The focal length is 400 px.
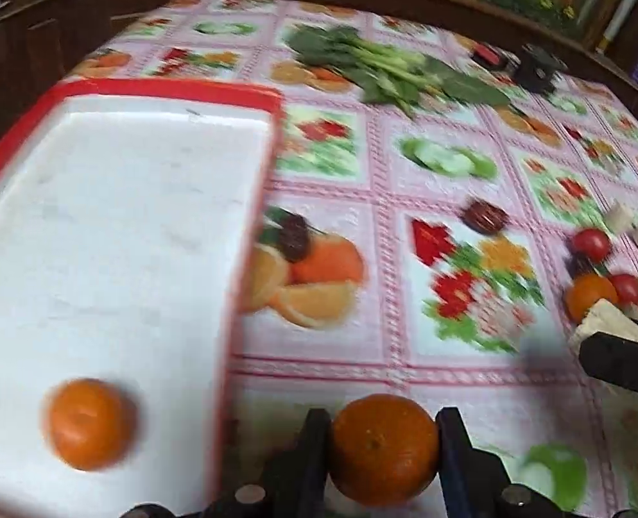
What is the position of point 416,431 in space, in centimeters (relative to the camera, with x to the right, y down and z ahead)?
(2.6, 4.6, 9.6)

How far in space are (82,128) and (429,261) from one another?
11.23 inches

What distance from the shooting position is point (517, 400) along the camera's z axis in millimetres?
176

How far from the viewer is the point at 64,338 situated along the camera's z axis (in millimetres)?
163

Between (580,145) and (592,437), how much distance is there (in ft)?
1.240

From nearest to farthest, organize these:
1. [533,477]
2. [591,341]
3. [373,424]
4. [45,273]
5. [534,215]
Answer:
[373,424], [591,341], [533,477], [45,273], [534,215]

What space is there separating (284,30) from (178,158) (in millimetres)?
297

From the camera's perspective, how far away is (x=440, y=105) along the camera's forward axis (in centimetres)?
36.5

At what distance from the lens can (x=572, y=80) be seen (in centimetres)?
56.1

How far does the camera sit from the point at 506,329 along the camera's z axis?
204mm

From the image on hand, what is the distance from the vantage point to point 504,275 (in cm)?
23.0

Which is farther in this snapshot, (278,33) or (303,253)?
(278,33)

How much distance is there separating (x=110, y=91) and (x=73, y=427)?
0.870ft

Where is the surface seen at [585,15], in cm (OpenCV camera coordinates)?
(90.2, -95.8, 99.7)

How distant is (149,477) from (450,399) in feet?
0.468

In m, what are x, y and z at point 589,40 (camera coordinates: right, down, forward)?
(0.932, -0.869, 1.040)

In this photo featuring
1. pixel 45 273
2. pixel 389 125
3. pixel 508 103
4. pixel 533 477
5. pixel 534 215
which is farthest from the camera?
pixel 508 103

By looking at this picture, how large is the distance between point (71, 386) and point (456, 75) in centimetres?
46.4

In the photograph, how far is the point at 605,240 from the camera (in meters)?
0.235

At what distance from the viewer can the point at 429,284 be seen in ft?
0.709

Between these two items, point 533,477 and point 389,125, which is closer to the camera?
point 533,477

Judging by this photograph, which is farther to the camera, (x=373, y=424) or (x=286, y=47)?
(x=286, y=47)

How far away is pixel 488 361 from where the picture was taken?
0.189 m
